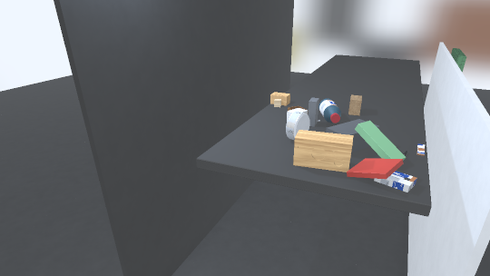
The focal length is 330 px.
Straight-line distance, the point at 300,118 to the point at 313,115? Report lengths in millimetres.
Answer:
152
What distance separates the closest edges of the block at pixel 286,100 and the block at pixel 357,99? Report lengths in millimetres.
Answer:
237
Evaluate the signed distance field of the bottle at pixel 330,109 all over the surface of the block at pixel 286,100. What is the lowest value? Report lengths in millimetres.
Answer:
149
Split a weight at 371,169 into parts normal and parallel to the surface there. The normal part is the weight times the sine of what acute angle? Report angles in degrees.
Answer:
72
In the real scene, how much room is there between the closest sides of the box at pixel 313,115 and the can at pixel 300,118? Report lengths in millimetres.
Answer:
82
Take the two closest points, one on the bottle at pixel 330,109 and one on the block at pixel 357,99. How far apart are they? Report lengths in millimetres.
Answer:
52
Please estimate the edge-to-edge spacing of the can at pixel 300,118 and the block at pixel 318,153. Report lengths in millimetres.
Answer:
73
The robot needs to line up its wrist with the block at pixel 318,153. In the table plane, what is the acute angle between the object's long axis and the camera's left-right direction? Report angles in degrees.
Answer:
18
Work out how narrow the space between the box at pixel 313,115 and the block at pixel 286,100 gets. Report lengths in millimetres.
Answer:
197
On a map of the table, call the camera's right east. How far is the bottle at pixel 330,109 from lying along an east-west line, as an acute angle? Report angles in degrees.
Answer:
90
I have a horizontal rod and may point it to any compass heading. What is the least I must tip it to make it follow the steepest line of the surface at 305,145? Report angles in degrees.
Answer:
90
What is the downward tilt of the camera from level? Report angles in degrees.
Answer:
22
